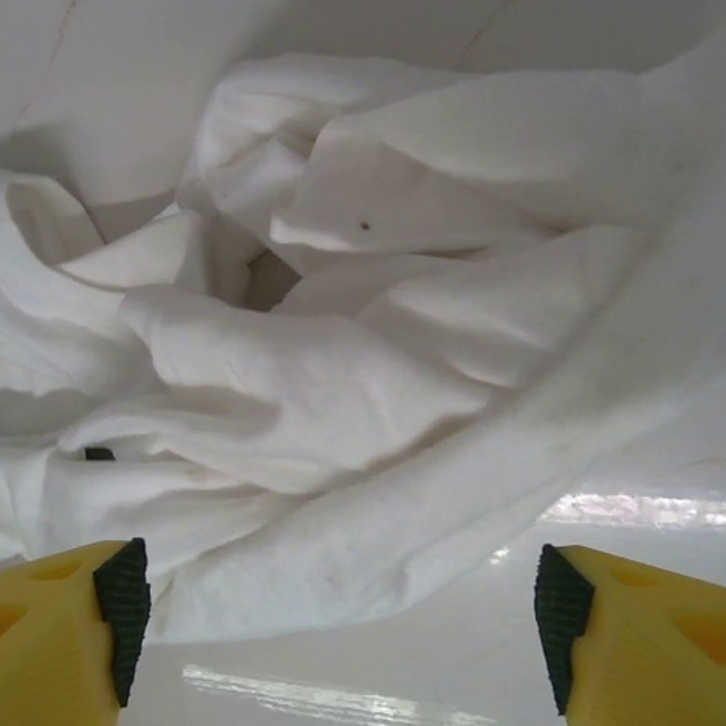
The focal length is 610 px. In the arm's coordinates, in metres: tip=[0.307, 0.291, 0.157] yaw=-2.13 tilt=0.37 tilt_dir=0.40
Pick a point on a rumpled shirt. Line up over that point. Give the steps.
Rumpled shirt: at (308, 372)
Where the gripper would land: (407, 451)
Offset right in the image ≈ -0.024 m
Offset up in the image ≈ 0.017 m
Image right, in the arm's axes = (cos(yaw), sin(yaw)) = (cos(-2.13), sin(-2.13)) = (-0.531, -0.848)
Image up, in the arm's axes = (-sin(yaw), cos(yaw)) = (0.848, -0.531)
Move = offset right × image right + offset up × image up = -0.024 × (-0.531, -0.848) + 0.017 × (0.848, -0.531) = (0.027, 0.011) m
New position = tip + move = (0.307, 0.291) + (0.027, 0.011) = (0.334, 0.302) m
Distance to move = √(0.027² + 0.011²) = 0.029 m
Already lined up (within 0.02 m)? 0.029 ≥ 0.02, so no
